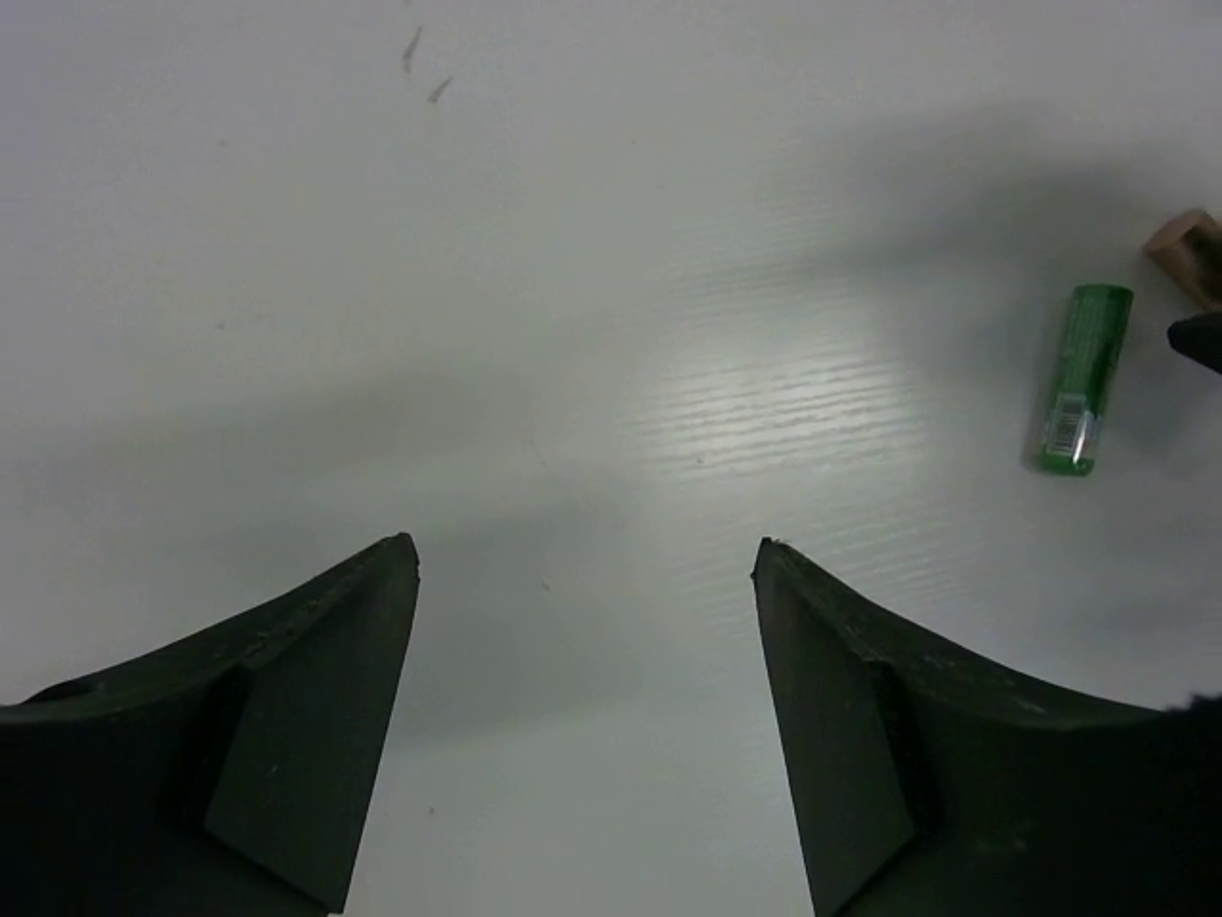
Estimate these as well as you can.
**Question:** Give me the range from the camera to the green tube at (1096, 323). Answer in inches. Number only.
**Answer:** 10.4

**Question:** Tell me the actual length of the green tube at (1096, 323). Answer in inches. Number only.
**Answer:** 2.7

